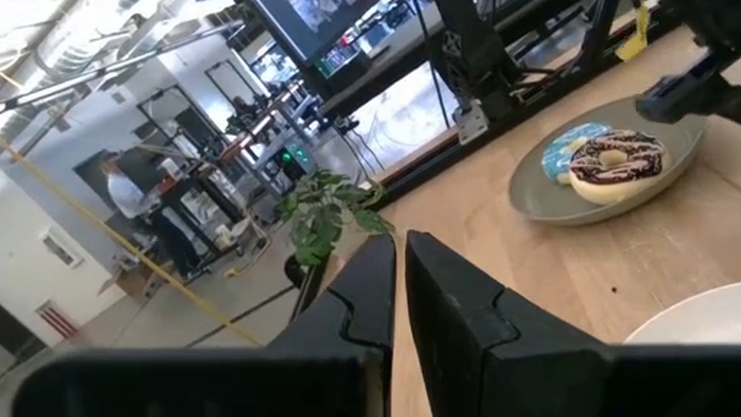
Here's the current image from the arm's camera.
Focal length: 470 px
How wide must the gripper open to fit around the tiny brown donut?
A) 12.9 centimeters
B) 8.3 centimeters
B
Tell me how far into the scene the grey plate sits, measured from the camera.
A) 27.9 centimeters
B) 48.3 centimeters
B
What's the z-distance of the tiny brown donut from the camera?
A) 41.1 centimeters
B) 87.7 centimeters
A
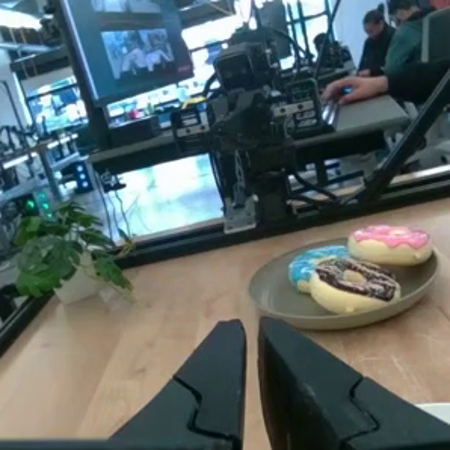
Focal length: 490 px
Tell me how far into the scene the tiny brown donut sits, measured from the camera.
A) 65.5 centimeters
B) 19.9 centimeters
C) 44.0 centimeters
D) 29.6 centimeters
C
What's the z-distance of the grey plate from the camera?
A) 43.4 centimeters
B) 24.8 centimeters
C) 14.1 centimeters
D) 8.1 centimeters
A
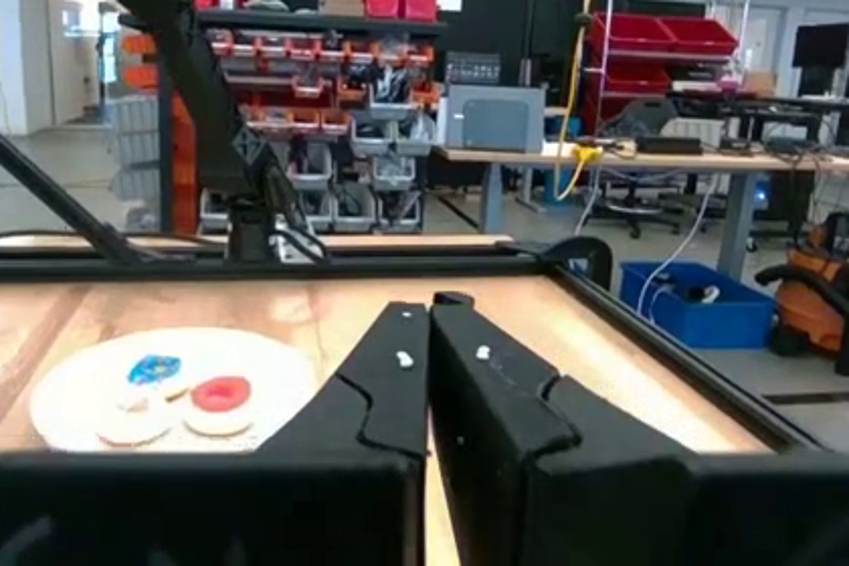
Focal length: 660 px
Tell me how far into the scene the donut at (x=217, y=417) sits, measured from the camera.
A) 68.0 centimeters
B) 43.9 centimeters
B
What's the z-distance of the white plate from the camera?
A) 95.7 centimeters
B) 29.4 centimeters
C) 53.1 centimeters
C
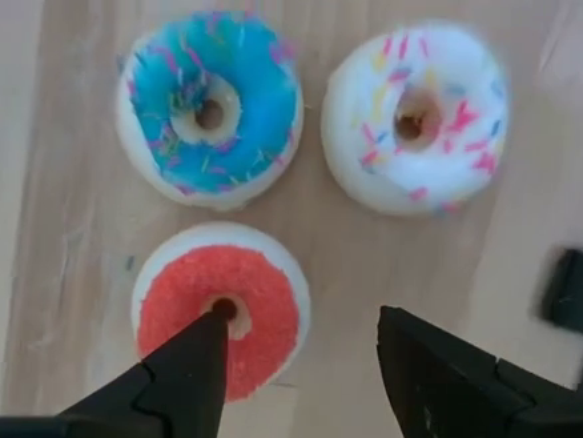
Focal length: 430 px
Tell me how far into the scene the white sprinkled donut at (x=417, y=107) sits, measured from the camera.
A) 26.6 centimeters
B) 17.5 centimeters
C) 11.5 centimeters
C
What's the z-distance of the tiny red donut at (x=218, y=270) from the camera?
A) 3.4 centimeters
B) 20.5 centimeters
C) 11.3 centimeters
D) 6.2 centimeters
C
